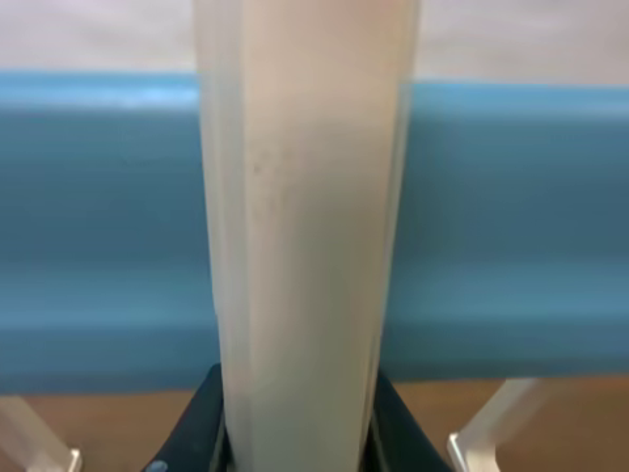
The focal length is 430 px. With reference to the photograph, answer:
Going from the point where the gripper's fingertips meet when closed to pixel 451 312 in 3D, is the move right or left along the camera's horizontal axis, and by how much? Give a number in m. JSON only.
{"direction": "right", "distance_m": 0.037}

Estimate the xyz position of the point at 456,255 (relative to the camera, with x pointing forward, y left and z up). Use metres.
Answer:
(0.097, -0.032, -0.004)

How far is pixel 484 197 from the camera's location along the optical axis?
0.093m

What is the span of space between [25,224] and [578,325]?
0.129 metres

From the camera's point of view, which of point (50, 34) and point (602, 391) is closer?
point (50, 34)

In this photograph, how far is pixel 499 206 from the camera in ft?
0.308

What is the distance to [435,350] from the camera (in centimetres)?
10.8

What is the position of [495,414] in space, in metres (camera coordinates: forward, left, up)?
(0.273, -0.114, -0.113)

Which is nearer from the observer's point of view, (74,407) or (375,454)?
(375,454)

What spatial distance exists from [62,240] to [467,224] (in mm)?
86

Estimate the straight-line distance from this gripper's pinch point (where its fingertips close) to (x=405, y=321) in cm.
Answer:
3.1

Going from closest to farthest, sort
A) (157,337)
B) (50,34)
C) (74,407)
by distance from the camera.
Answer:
(157,337) → (50,34) → (74,407)

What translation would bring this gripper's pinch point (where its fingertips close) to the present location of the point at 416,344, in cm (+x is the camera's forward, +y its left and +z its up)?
(0.9, -2.9, 0.9)

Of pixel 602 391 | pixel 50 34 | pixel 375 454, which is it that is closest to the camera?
pixel 375 454

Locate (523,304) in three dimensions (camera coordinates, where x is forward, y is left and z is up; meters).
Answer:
(0.105, -0.050, -0.017)

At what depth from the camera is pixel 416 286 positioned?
0.100 m

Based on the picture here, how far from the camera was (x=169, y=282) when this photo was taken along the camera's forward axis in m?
0.092

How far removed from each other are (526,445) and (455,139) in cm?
32.4

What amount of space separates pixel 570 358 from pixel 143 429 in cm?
30.2

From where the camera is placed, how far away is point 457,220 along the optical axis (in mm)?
94

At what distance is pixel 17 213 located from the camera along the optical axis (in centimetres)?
8.3

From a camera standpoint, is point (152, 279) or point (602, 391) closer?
point (152, 279)

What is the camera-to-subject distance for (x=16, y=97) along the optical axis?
75 millimetres

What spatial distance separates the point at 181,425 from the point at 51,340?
1.70 inches

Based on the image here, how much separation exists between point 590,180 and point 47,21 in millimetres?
358

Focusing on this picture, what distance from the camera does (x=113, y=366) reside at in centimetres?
9.9

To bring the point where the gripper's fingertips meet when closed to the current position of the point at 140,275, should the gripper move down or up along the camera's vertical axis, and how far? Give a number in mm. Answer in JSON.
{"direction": "up", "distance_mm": 27}
